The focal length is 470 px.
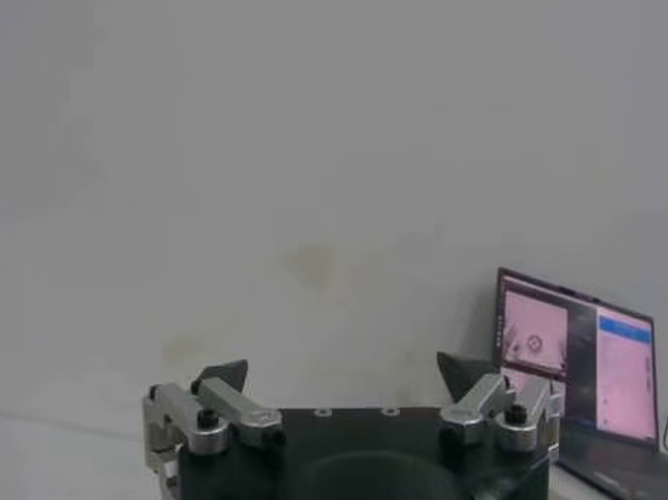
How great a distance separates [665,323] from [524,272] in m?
0.351

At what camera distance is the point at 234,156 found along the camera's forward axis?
72.4 cm

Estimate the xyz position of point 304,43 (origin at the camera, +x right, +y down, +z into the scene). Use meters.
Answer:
(-0.048, -0.332, 0.752)

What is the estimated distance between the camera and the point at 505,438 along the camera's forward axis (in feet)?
0.493

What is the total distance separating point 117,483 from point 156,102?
0.522 metres

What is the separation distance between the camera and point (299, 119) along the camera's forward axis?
752mm

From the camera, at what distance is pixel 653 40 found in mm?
937

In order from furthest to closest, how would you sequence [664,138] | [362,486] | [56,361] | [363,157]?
[664,138], [363,157], [56,361], [362,486]

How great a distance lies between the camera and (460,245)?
831 mm

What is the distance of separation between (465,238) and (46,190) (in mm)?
677

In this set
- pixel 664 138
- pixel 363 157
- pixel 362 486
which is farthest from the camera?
pixel 664 138

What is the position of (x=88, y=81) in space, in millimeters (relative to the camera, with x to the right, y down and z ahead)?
(-366, -251, 687)

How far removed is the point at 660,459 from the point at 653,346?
224mm

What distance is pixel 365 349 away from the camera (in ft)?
2.569

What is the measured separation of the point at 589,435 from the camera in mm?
772

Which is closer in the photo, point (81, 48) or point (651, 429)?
point (81, 48)

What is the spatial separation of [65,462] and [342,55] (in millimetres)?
702

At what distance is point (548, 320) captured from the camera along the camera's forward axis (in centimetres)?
81.2

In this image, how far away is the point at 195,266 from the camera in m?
0.708

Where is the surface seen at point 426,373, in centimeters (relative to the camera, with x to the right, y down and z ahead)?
(16.0, 21.5, 81.4)

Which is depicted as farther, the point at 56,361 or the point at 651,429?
the point at 651,429

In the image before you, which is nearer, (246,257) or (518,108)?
(246,257)

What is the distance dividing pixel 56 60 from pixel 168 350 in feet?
1.510
